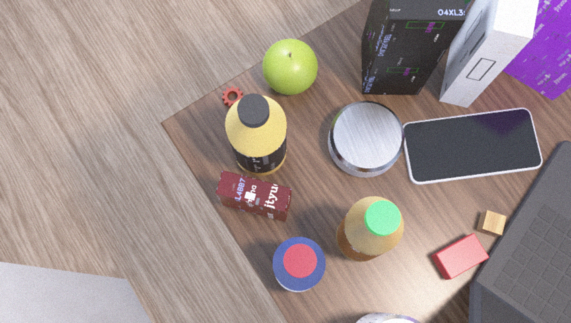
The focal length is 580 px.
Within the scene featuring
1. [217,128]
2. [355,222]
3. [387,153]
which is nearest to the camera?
[355,222]

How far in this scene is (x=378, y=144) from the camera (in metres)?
0.645

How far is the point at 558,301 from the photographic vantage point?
626mm

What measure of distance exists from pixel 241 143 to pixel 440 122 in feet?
0.838

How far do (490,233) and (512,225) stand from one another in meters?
0.027

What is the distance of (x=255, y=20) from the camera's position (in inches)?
63.61

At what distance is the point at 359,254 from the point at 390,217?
8.7cm

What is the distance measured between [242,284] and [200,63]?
609mm

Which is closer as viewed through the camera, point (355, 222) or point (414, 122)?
point (355, 222)

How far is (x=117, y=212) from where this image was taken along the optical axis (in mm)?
1488

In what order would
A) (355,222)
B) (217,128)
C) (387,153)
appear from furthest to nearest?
(217,128)
(387,153)
(355,222)

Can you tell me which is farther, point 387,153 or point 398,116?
point 398,116

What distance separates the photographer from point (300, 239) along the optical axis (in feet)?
1.825

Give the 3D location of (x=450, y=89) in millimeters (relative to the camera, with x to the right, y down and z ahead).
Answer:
(187, -82, 655)

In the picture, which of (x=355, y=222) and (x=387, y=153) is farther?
(x=387, y=153)

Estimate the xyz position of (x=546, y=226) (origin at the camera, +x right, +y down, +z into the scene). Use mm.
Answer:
(293, 73, 645)

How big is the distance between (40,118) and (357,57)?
1125 mm

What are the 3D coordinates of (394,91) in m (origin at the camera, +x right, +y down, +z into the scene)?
(0.129, -0.083, 0.685)

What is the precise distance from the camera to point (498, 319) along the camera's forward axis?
0.575 m

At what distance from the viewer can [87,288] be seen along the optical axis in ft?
3.641

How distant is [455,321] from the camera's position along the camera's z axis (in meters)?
0.634

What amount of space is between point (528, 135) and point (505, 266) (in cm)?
15.7

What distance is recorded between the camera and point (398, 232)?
53.0cm
